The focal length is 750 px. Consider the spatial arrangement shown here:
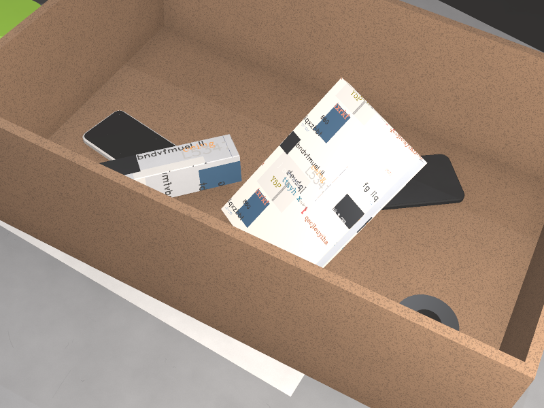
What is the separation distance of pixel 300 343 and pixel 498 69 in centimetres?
40.2

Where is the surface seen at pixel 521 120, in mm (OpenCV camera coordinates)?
(299, -101, 903)

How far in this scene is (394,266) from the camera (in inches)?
33.25

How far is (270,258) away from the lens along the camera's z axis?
0.641 meters

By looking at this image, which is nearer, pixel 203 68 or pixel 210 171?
pixel 210 171

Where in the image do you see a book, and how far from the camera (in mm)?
(325, 179), 791 mm

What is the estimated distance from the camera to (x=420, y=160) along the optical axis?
29.36 inches

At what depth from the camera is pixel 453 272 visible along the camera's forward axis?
2.777 ft

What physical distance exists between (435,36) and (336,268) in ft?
0.969

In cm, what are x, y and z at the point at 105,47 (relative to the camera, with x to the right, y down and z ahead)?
(-21.2, -19.9, 95.6)

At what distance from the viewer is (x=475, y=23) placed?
1147 mm

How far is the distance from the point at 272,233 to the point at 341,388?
179 mm

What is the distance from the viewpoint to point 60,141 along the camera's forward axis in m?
0.923

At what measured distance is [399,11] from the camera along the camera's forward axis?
87.8cm

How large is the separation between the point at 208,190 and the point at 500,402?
417 millimetres

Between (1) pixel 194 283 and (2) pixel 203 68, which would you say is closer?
(1) pixel 194 283

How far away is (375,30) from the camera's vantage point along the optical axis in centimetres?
91.3

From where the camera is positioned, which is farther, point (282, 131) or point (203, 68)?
point (203, 68)
